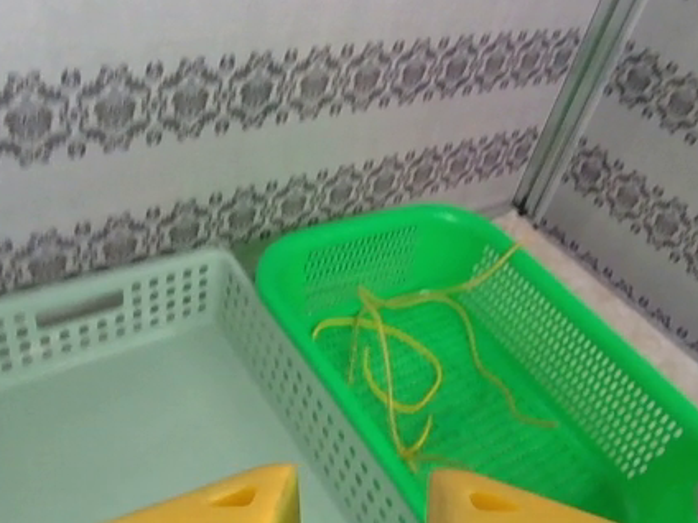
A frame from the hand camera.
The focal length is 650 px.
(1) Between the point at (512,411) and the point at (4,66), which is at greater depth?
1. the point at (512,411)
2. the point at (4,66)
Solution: 1.
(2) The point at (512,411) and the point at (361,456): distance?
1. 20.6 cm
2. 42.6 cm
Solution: 1.
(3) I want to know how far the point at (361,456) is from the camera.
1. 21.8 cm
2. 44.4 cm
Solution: 2.
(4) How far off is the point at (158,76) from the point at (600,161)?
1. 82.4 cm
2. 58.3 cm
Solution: 2.
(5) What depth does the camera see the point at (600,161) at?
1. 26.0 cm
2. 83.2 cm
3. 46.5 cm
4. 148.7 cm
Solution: 2.
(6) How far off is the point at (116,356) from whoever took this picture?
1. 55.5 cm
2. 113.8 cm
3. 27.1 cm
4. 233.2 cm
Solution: 1.
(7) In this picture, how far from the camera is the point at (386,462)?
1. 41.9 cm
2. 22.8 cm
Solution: 1.
